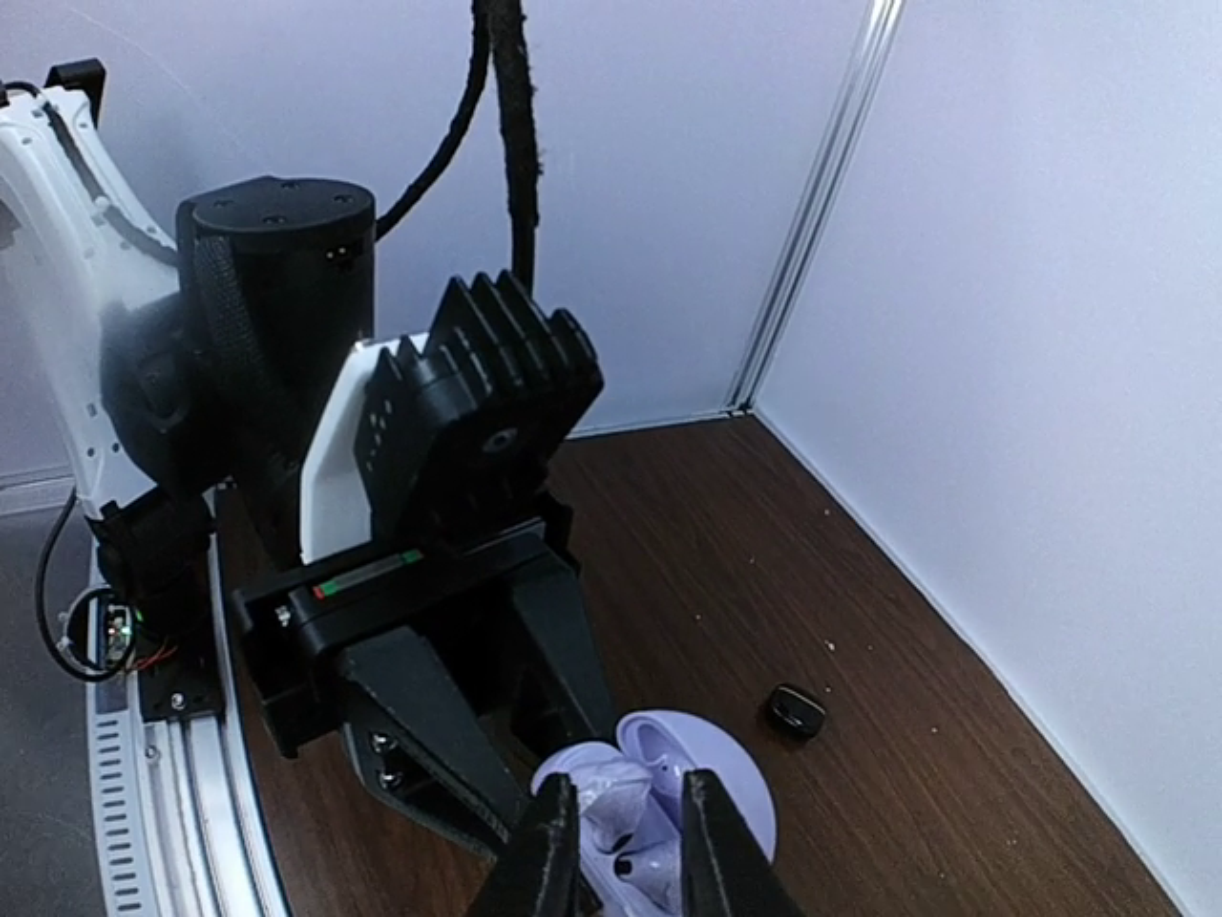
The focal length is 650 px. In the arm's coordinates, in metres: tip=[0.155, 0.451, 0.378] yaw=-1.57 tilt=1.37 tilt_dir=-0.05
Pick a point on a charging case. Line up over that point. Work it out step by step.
Charging case: pixel (676, 744)
Going straight down, the gripper lands at: (591, 863)
Error right in the image ≈ 0.014 m
Error up in the image ≈ 0.022 m
Image right, in the arm's axes = (cos(yaw), sin(yaw)) = (cos(-1.57), sin(-1.57)) = (0.001, -1.000)
Image up, in the arm's axes = (-sin(yaw), cos(yaw)) = (1.000, 0.001)
Move = error right × image right + error up × image up = 0.014 × (0.001, -1.000) + 0.022 × (1.000, 0.001) = (0.022, -0.014) m
Goal = tip + move = (0.155, 0.451) + (0.022, -0.014) = (0.177, 0.437) m
Length of the move = √(0.022² + (-0.014)²) = 0.026 m
Lined up before moving (within 0.02 m)? 0.026 ≥ 0.02, so no
